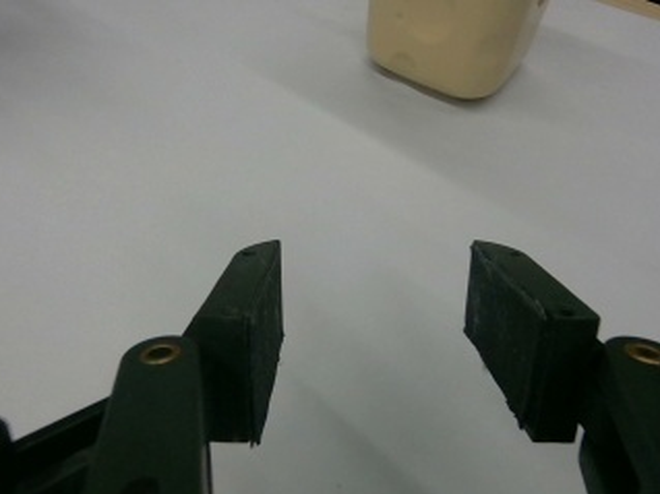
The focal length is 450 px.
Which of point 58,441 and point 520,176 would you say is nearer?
point 58,441

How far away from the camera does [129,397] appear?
0.195ft

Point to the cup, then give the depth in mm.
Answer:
[454, 42], 219 mm

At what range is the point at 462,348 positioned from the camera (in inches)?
6.32

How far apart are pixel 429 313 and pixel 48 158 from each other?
0.607ft

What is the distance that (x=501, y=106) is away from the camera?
24.8 centimetres

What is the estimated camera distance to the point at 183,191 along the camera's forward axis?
0.660 feet

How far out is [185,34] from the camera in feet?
0.92

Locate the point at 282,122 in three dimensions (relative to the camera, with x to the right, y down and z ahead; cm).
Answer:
(-2.4, -6.4, 23.2)

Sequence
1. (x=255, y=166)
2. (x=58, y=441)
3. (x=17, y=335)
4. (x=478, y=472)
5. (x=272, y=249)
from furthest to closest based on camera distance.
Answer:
1. (x=255, y=166)
2. (x=17, y=335)
3. (x=478, y=472)
4. (x=272, y=249)
5. (x=58, y=441)

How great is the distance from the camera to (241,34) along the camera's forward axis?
28.3 cm

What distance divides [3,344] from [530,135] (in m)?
0.25

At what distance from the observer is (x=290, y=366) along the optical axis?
0.506ft

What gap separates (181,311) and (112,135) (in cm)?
10.9

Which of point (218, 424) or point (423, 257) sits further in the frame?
point (423, 257)

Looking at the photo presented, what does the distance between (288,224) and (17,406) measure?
0.11 meters

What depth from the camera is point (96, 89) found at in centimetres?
24.3

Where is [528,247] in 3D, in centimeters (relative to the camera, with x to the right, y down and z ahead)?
(8.4, 0.0, 18.9)
